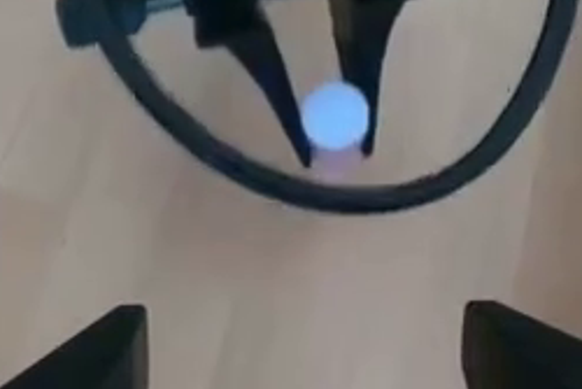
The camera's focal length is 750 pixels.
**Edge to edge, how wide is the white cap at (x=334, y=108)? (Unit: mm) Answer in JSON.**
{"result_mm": 26}

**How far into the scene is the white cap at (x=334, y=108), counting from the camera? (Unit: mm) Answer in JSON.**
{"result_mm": 301}

